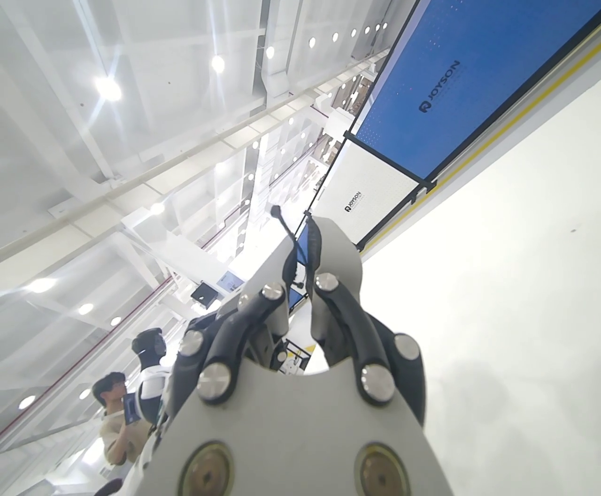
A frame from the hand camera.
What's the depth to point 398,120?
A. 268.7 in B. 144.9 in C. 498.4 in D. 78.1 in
D. 78.1 in
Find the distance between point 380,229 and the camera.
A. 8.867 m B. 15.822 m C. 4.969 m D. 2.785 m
D. 2.785 m
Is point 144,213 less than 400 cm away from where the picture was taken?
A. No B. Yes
A. No
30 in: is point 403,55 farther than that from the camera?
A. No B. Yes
B. Yes
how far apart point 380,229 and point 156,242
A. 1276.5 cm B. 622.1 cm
B. 622.1 cm
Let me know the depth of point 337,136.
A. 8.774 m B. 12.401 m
A. 8.774 m
